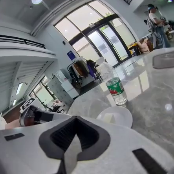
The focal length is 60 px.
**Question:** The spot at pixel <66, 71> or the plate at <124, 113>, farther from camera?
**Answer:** the spot at pixel <66, 71>

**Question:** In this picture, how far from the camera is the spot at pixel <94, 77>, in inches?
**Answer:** roughly 121.9 in

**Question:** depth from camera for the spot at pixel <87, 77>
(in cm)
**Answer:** roughly 326.7 cm

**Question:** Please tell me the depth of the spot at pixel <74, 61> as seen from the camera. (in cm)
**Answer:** roughly 306.8 cm

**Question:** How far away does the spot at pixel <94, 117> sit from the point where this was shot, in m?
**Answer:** roughly 0.303 m

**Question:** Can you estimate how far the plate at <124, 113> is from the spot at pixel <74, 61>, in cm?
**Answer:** roughly 333.6 cm

